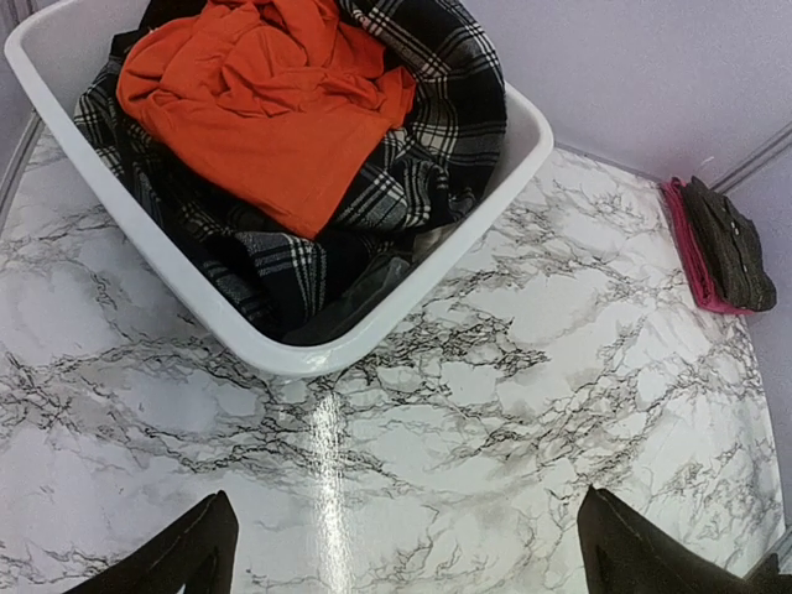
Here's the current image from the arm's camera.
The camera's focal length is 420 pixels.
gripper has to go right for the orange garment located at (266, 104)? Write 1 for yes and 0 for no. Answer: 0
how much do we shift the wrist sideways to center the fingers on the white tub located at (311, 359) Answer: left 37 mm
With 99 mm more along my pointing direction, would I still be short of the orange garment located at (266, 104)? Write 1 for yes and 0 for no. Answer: 1
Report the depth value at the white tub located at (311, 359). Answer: ~158 mm
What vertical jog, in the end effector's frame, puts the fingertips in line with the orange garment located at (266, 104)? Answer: up 105 mm
